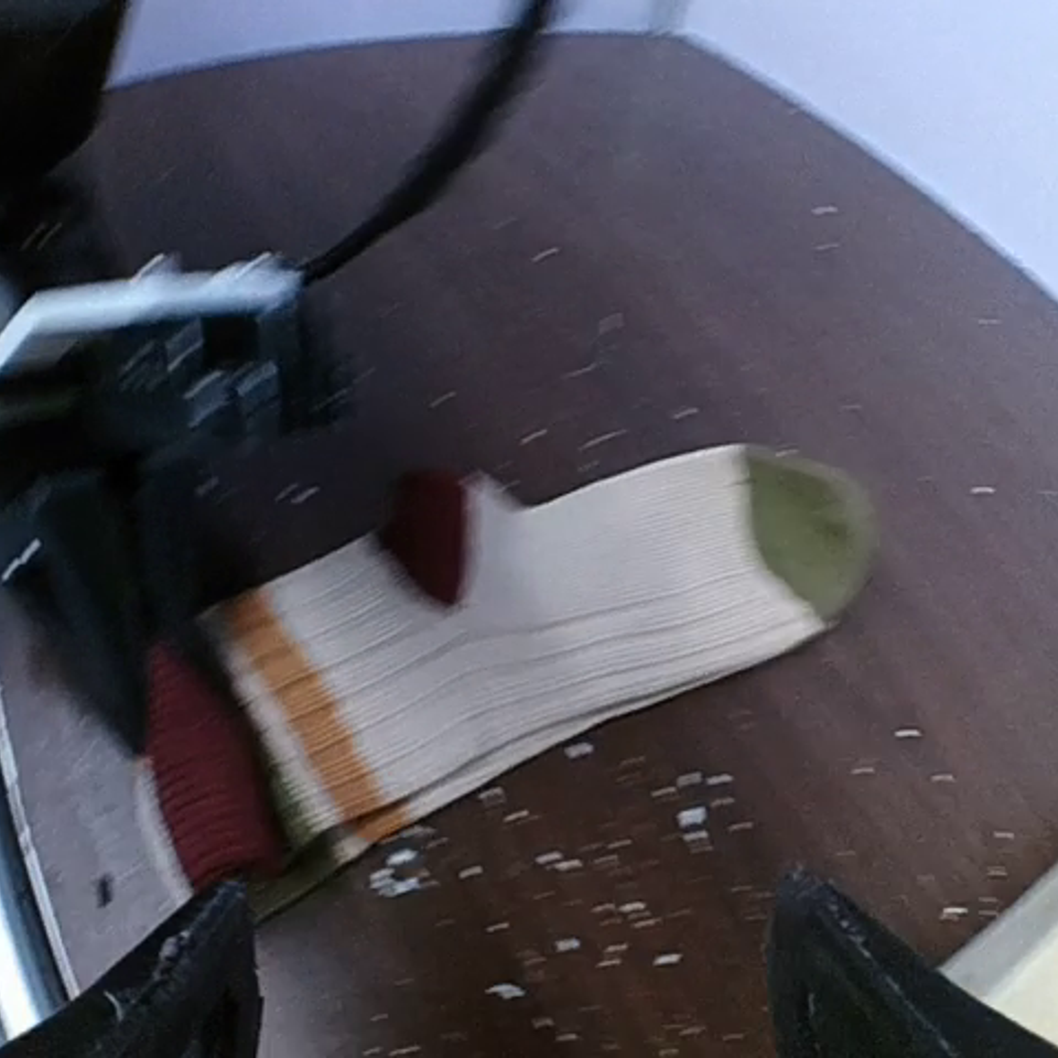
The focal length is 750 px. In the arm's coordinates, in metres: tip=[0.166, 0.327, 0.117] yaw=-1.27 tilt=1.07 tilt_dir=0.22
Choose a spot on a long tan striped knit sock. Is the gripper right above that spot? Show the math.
Long tan striped knit sock: at (613, 596)
Going straight down, the gripper lands at: (463, 971)
Offset right in the picture ≈ 0.049 m
Offset up in the picture ≈ 0.119 m
Picture right, in the arm's axes = (cos(yaw), sin(yaw)) = (cos(-1.27), sin(-1.27)) = (0.296, -0.955)
Picture up, in the arm's axes = (-sin(yaw), cos(yaw)) = (0.955, 0.296)
Move = offset right · picture right + offset up · picture up = 0.049 · (0.296, -0.955) + 0.119 · (0.955, 0.296) = (0.128, -0.012) m
Target = tip + move = (0.166, 0.327) + (0.128, -0.012) = (0.294, 0.315) m
Length of the move = √(0.128² + (-0.012)²) = 0.129 m
Lined up (within 0.02 m)? 0.129 ≥ 0.02, so no
